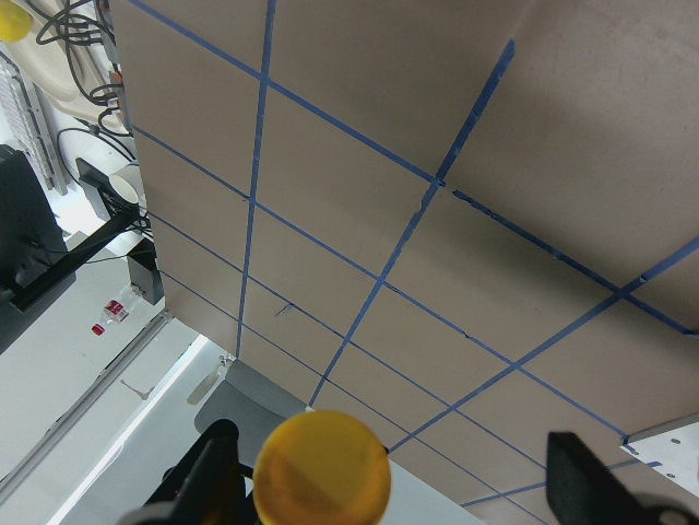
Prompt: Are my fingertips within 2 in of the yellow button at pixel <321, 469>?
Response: yes

